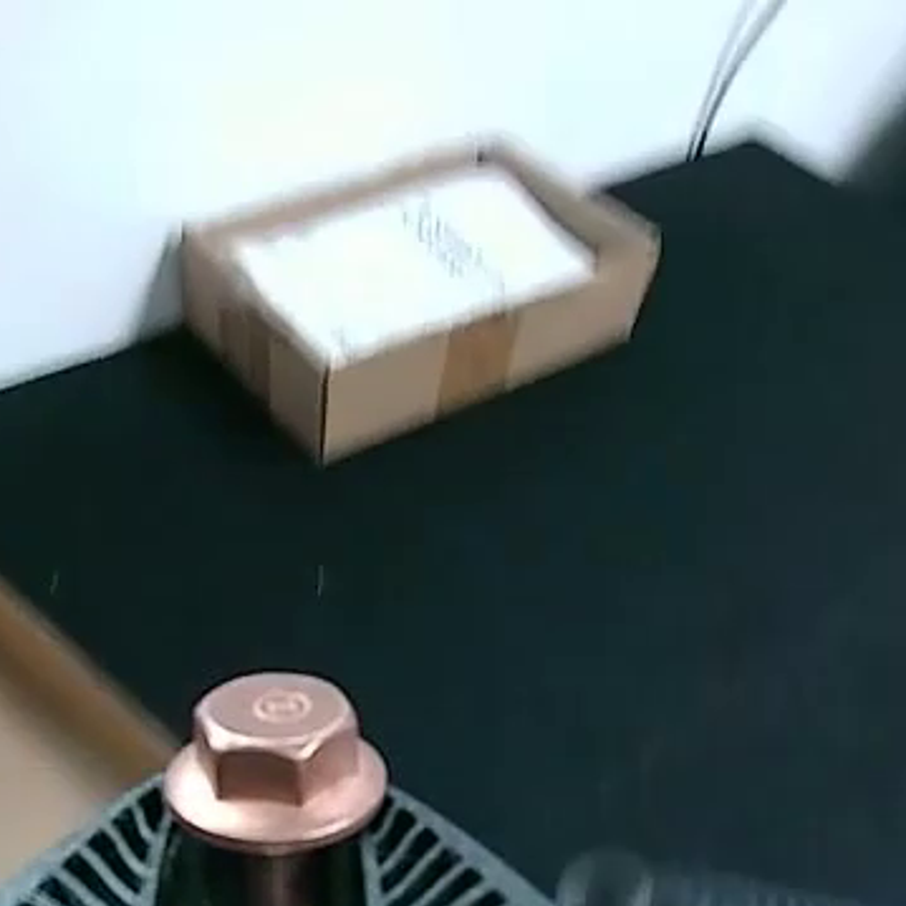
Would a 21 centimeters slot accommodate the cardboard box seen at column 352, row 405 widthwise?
Yes
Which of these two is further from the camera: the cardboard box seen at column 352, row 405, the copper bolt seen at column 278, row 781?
cardboard box
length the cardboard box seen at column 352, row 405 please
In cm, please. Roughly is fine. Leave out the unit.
20
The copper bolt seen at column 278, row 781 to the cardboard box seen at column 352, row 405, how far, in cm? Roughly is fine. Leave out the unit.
36
